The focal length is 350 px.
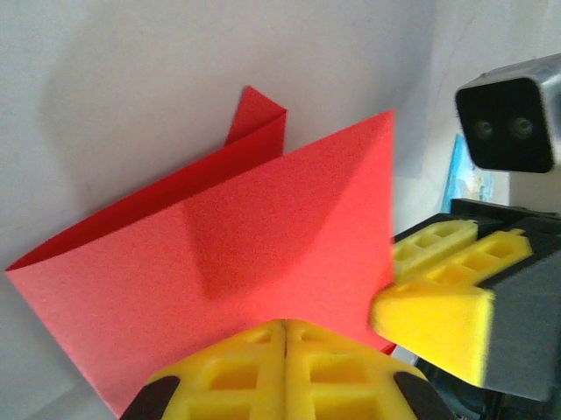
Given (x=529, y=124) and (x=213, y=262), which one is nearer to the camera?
(x=213, y=262)

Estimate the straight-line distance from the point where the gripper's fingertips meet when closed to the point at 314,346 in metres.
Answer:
0.020

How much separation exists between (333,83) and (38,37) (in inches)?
4.01

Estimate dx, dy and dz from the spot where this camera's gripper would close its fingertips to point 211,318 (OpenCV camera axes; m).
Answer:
(-0.021, -0.005, 0.002)

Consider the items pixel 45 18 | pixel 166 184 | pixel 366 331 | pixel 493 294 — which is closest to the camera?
pixel 45 18

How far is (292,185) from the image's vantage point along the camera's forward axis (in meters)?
0.096

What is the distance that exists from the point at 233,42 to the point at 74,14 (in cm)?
4.1

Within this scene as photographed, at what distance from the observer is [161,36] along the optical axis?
0.078m

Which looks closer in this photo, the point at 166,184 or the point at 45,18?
the point at 45,18

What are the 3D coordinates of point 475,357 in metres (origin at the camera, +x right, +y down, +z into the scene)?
(0.063, 0.048, 0.111)

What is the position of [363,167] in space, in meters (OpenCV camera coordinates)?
(0.025, -0.013, 0.103)

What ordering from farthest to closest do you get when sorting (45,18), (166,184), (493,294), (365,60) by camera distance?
(365,60)
(493,294)
(166,184)
(45,18)

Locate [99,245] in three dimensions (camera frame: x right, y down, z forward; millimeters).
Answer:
(-39, 8, 74)

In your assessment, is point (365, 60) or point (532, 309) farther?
point (365, 60)

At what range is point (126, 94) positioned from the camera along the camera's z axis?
7.5 cm

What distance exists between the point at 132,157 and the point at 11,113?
24mm

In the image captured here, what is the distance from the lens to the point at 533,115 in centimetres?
13.5

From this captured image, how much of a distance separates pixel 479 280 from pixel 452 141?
222 mm

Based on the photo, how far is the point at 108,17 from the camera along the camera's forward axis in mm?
69

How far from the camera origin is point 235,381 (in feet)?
0.240

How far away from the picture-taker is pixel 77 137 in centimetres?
6.9

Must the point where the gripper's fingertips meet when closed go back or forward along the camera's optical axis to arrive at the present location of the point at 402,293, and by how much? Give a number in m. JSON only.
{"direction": "forward", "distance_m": 0.028}

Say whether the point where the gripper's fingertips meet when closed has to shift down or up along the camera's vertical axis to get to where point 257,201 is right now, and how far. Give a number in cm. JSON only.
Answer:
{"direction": "up", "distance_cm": 3.7}

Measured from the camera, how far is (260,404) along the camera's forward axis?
0.056 metres

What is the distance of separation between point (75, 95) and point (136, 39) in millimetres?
18

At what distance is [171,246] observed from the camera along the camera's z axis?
84 mm

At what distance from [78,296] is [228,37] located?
0.074 m
